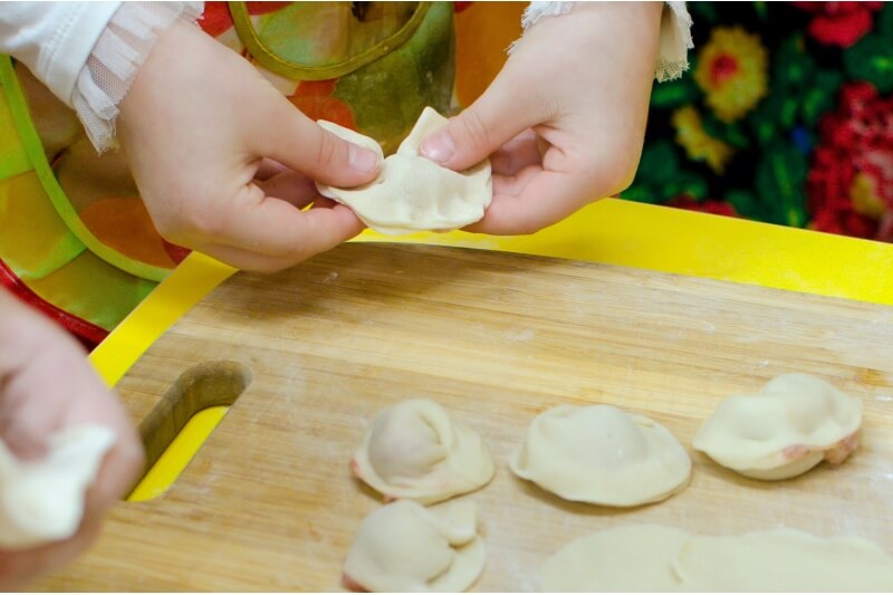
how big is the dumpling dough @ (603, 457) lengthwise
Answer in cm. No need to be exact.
Approx. 6 centimetres.
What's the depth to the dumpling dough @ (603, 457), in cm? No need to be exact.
Approx. 50 centimetres.
